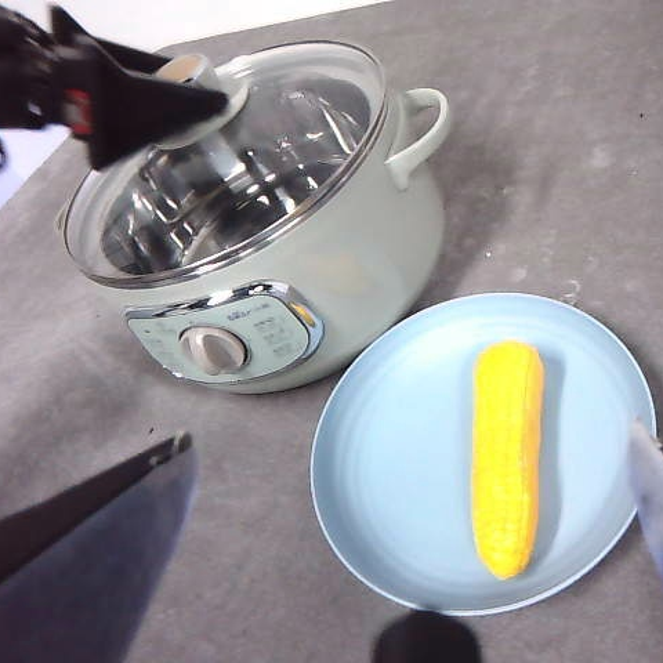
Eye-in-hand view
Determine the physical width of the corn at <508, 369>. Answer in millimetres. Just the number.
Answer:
35
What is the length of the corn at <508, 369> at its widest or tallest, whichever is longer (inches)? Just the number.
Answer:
5.1
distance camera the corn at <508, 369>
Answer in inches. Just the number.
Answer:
13.9
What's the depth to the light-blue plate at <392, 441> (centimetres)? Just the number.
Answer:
39.4
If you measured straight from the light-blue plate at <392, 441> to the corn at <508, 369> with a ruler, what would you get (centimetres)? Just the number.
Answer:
9.2
